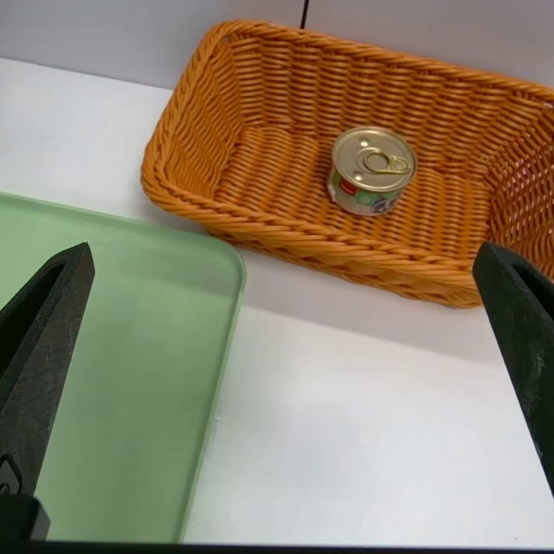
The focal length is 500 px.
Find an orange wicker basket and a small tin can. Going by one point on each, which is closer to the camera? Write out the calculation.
Orange wicker basket: at (281, 85), depth ≈ 42.8 cm
Small tin can: at (373, 168), depth ≈ 38.6 cm
Compare the depths: 38.6 < 42.8
Closer to the camera: small tin can
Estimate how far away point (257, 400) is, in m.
0.341
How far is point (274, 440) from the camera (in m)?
0.328
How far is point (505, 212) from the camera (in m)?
0.401
